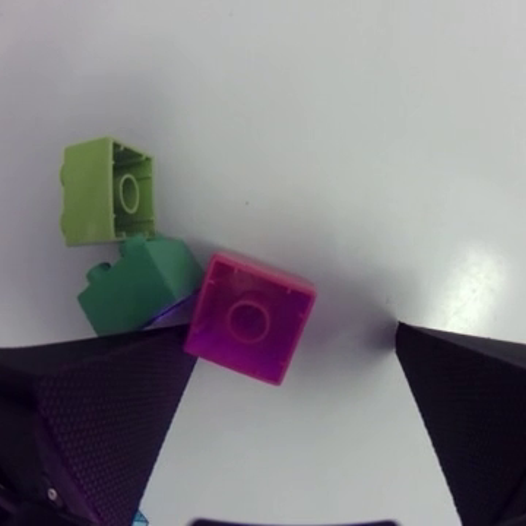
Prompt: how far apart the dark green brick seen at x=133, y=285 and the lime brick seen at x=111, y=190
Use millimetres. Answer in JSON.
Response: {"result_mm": 28}

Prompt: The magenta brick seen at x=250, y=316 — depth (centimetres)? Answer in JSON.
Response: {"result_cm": 9.7}

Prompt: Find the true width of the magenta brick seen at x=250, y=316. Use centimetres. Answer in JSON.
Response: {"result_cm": 3.2}

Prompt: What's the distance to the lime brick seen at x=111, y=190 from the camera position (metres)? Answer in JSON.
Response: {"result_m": 0.083}

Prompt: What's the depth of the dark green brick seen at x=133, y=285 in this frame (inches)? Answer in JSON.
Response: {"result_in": 3.3}

